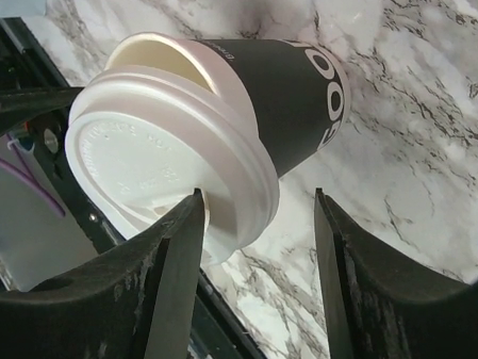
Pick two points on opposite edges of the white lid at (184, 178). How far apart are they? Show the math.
True size ≈ 8.1 cm
Endpoints: (90, 84), (248, 242)
Size in the image = √((248 − 90)² + (242 − 84)²) = 223 px
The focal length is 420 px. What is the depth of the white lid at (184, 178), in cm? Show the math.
Distance from the camera = focal length × true size / size in the image = 420 × 8.1 / 223 = 15.3 cm
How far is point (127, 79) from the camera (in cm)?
14.2
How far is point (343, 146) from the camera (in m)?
0.247
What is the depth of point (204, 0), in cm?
28.1
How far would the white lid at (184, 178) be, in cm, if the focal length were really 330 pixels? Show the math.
Distance from the camera = focal length × true size / size in the image = 330 × 8.1 / 223 = 12.0 cm
